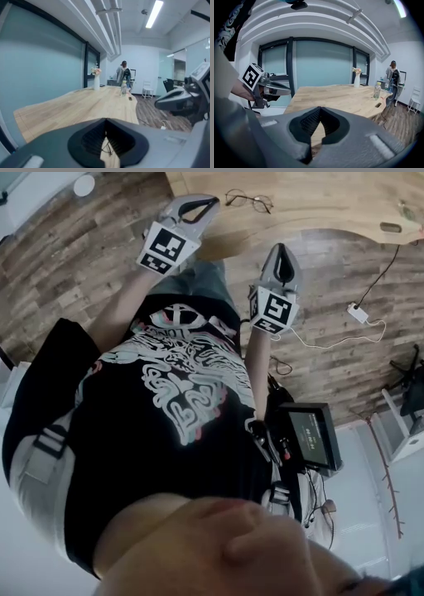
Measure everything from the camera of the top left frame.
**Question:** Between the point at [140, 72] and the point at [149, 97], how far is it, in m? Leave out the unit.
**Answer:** 1.316

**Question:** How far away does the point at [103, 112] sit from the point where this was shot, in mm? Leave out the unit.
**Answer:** 401

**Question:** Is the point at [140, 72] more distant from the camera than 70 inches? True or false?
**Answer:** True.

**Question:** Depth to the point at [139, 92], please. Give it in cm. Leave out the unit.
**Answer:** 318.0

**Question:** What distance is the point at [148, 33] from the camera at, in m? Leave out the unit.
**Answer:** 2.773

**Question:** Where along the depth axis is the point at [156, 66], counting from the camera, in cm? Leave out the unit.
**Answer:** 286.5

